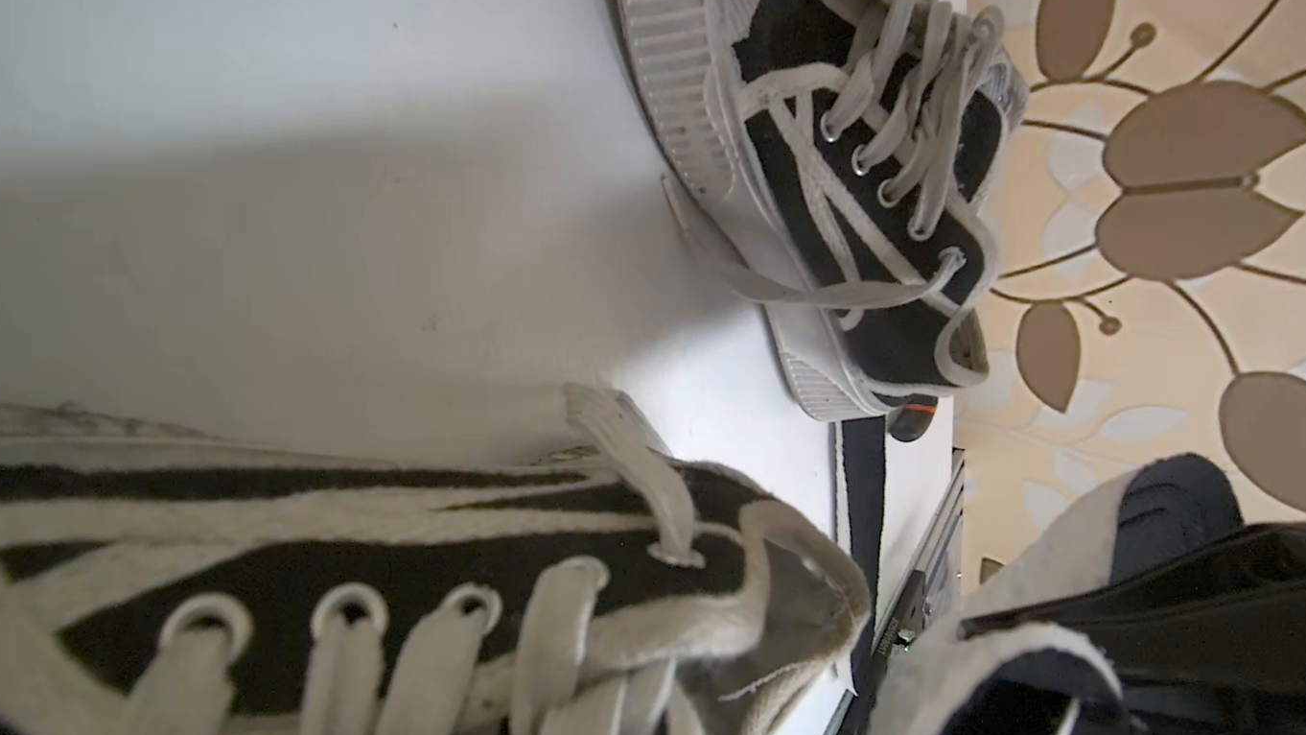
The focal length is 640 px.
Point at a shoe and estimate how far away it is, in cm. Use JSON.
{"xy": [833, 98], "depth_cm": 19.6}
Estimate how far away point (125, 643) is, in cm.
7.6
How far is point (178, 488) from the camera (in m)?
0.090
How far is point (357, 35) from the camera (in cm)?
12.3
